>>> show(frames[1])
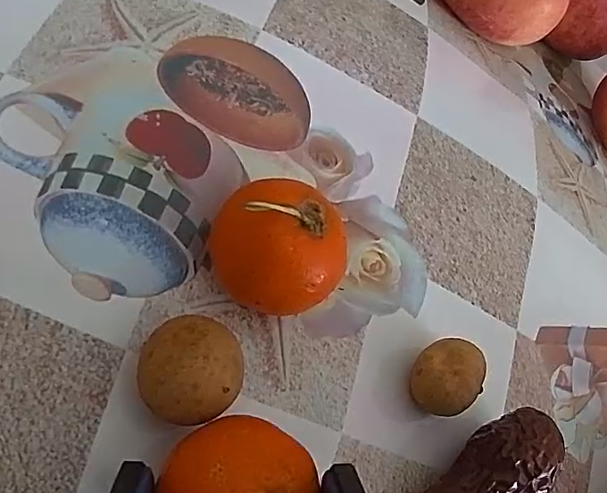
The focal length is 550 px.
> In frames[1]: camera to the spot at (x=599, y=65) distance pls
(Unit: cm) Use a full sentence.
Looking through the camera, the spot at (x=599, y=65) is about 35.5 centimetres away.
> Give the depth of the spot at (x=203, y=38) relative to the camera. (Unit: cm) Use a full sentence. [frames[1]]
Relative to the camera, the spot at (x=203, y=38) sits at a depth of 17.6 centimetres.
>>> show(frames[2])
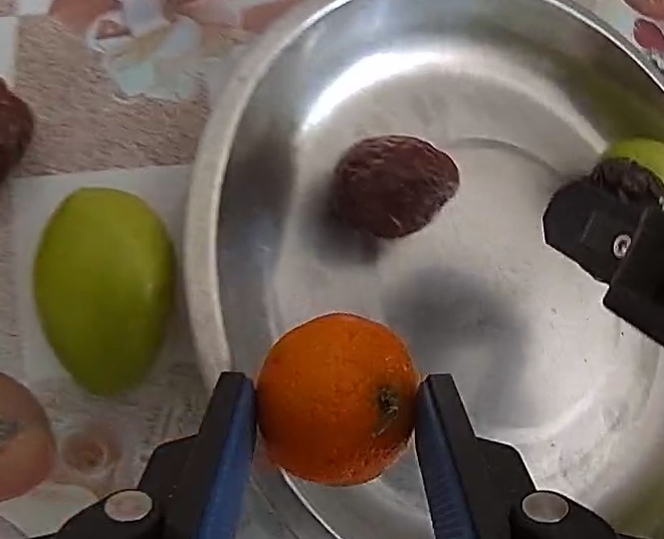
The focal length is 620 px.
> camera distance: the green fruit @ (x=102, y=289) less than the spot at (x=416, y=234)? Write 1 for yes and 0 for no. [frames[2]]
1
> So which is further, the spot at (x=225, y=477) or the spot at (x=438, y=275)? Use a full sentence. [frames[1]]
Between the spot at (x=225, y=477) and the spot at (x=438, y=275), the more distant from the lens is the spot at (x=438, y=275).
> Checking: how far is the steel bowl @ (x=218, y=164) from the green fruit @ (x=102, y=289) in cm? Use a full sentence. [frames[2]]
The 3D distance between the steel bowl @ (x=218, y=164) and the green fruit @ (x=102, y=289) comes to 4.4 centimetres.
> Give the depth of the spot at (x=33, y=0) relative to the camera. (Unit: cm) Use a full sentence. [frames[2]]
From where the picture was taken, the spot at (x=33, y=0) is about 18.2 centimetres away.
